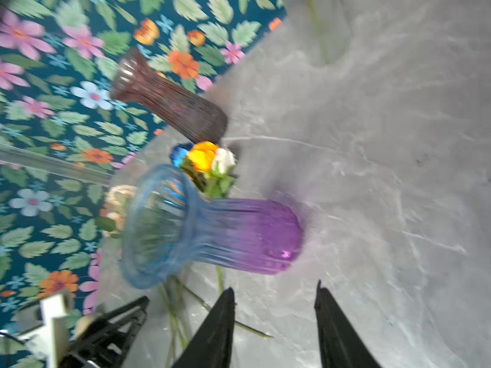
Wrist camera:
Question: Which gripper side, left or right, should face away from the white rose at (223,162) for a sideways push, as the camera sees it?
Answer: right

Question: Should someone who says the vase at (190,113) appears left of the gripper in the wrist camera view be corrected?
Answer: no

